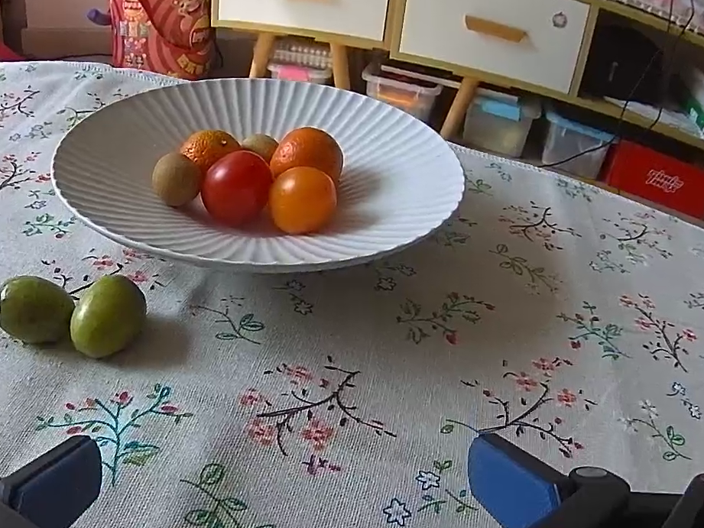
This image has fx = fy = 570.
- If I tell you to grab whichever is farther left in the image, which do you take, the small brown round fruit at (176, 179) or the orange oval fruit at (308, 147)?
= the small brown round fruit
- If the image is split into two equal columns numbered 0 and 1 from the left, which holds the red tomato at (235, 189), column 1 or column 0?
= column 0
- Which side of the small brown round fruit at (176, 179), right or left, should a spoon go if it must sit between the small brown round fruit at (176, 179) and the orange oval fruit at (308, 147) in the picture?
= right
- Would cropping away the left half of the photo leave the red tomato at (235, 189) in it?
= no
